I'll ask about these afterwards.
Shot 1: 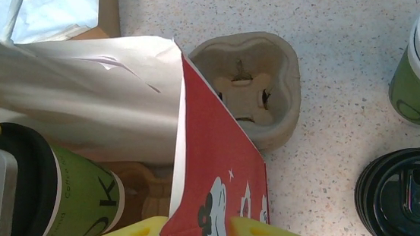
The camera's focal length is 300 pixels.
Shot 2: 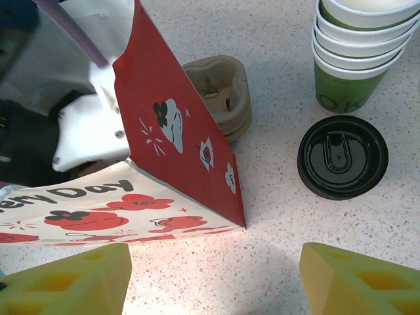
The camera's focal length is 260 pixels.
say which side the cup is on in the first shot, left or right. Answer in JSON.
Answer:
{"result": "right"}
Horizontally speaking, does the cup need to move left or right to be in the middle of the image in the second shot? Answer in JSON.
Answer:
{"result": "left"}
